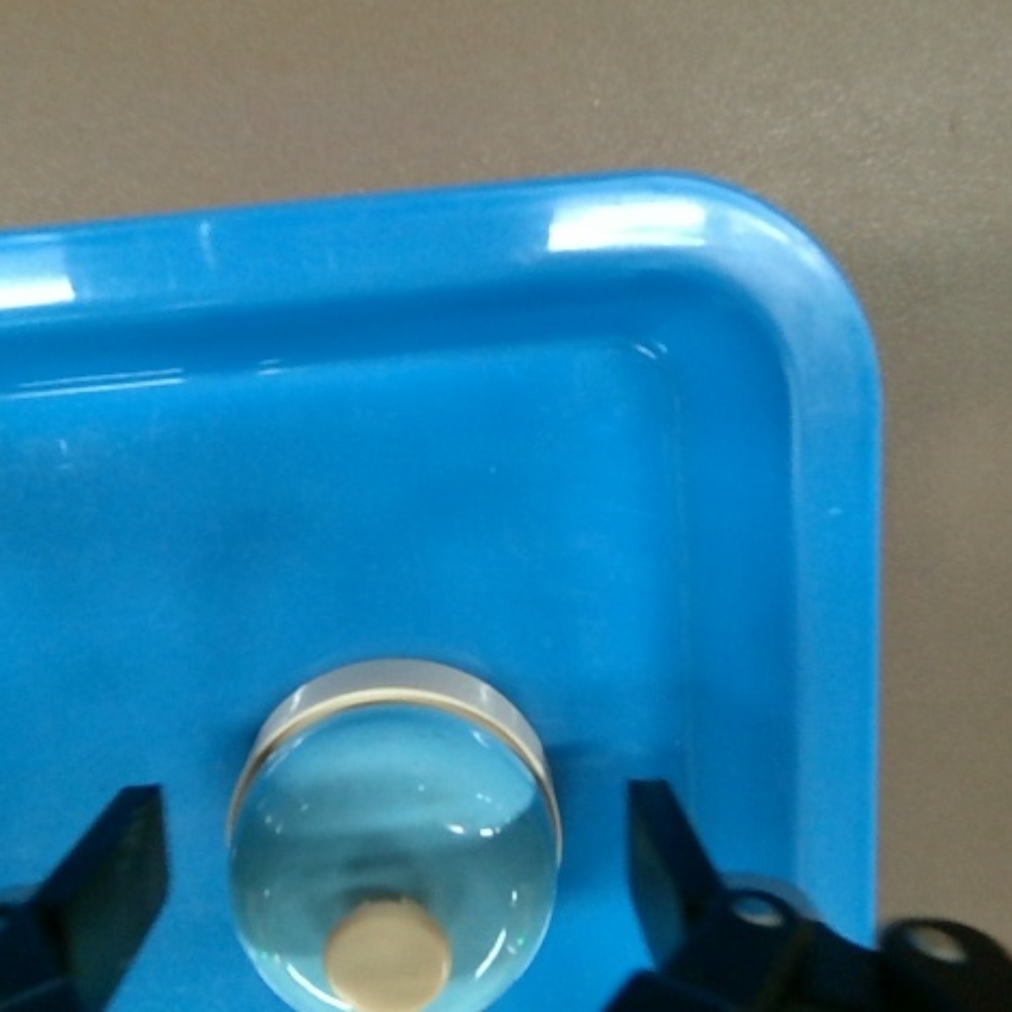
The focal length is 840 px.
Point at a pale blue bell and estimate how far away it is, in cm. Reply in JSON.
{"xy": [397, 840], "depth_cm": 13.2}
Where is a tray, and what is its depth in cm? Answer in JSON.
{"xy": [405, 429], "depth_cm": 15.2}
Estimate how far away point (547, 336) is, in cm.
14.5
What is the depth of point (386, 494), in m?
0.155
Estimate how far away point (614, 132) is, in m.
0.146
